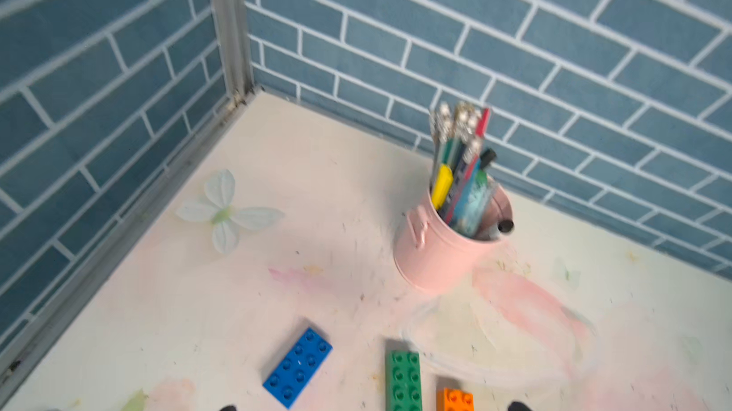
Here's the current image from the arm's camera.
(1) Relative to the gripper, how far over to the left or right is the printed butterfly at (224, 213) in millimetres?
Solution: Left: 187 millimetres
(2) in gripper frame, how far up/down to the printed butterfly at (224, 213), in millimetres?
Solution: Down: 59 millimetres
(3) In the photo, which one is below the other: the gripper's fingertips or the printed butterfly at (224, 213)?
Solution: The gripper's fingertips
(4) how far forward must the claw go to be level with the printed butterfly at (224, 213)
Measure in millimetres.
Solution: 289 millimetres
